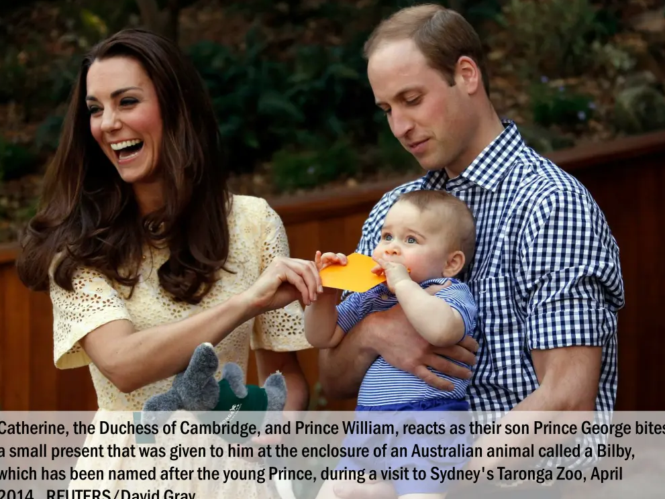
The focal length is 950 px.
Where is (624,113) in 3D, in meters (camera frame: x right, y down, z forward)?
(1.73, -0.81, 5.64)

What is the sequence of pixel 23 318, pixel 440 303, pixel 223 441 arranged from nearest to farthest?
1. pixel 440 303
2. pixel 223 441
3. pixel 23 318

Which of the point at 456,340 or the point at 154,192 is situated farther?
the point at 154,192

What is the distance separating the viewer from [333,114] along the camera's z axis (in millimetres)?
6077

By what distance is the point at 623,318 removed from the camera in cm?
496

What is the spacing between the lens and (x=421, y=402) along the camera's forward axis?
2.27 meters

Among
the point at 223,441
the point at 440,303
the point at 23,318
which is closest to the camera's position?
the point at 440,303

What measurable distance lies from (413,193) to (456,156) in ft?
0.48

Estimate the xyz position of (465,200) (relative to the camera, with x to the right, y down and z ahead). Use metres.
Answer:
(0.34, -0.12, 2.43)

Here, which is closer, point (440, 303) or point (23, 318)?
point (440, 303)

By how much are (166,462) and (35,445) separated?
9.40 feet

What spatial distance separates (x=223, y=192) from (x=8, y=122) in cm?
426

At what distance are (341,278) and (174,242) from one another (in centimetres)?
69

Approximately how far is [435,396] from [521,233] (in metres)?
0.44

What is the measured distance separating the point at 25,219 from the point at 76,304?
11.5 feet

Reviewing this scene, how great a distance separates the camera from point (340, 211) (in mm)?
4848

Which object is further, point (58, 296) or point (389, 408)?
point (58, 296)

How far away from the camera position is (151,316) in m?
2.69

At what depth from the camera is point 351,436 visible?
235 centimetres

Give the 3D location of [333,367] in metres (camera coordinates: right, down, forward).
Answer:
(0.00, 0.31, 2.50)

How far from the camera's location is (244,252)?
2823 millimetres

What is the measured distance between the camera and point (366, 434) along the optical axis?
7.56 feet

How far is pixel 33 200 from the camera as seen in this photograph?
6.09 meters
